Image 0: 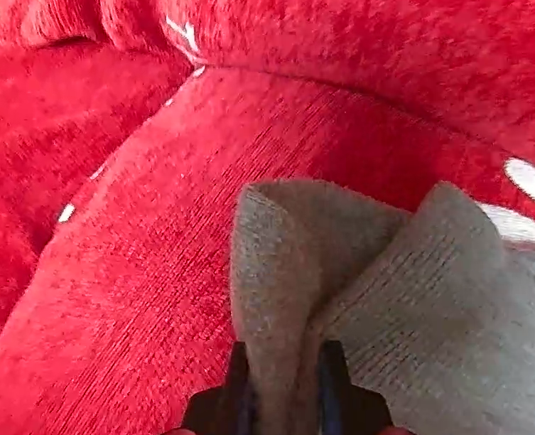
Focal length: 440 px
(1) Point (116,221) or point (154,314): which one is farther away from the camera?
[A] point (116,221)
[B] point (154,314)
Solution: [A] point (116,221)
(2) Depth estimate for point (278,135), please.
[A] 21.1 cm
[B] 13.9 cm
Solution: [A] 21.1 cm
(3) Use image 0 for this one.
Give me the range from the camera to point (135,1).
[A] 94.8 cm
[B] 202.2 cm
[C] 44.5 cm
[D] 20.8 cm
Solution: [D] 20.8 cm
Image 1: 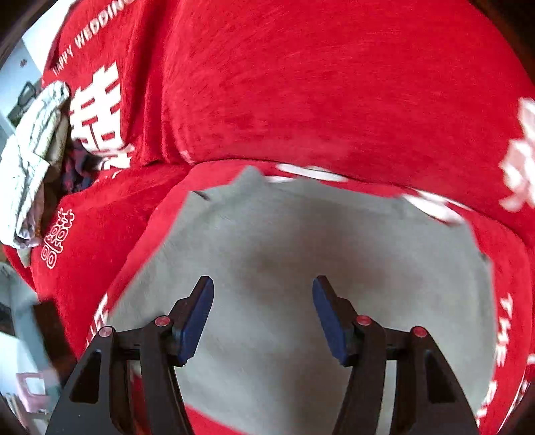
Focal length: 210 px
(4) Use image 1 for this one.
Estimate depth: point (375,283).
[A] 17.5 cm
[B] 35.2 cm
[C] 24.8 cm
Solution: [A] 17.5 cm
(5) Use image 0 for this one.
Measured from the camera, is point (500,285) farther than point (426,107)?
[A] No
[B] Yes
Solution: [A] No
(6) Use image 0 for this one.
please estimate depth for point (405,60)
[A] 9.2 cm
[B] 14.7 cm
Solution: [B] 14.7 cm
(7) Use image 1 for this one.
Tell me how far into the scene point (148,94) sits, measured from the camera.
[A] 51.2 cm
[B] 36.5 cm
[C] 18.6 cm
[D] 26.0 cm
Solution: [D] 26.0 cm
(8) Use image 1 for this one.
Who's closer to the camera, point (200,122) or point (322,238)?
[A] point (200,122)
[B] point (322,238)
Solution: [B] point (322,238)
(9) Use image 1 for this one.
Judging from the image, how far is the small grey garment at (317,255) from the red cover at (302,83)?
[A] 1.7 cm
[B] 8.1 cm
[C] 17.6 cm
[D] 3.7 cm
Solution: [C] 17.6 cm
